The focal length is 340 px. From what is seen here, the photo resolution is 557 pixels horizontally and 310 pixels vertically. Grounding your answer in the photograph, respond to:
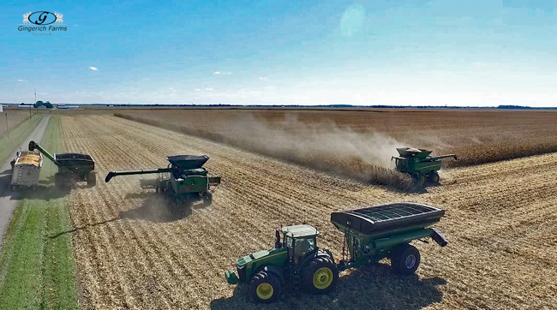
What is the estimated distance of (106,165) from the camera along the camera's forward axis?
27125 mm

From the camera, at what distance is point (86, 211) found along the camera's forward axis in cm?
1620

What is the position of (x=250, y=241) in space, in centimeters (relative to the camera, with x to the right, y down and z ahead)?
(-104, 326, 1273)

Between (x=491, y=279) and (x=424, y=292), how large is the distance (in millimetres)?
2395

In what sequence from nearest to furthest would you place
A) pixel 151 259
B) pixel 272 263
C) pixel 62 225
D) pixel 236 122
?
pixel 272 263
pixel 151 259
pixel 62 225
pixel 236 122

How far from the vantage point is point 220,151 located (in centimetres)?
3531

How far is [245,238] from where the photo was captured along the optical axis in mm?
13016

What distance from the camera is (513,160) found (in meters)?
29.5

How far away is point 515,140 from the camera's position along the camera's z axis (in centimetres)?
4041

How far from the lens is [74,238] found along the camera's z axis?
42.4ft

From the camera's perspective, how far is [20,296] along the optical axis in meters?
8.95

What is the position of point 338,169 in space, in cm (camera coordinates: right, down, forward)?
(441, 103, 2481)

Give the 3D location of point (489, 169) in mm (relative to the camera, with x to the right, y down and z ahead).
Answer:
(16105, 1078, 25906)

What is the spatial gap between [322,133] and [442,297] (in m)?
45.7

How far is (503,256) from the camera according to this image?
11641 millimetres

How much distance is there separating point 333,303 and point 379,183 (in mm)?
13754

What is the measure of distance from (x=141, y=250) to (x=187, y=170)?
213 inches

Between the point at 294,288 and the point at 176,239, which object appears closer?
the point at 294,288

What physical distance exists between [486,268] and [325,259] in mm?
5749

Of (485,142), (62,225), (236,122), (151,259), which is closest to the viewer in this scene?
(151,259)

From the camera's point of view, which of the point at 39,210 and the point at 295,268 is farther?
the point at 39,210

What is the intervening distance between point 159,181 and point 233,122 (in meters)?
61.3

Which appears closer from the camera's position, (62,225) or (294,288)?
(294,288)
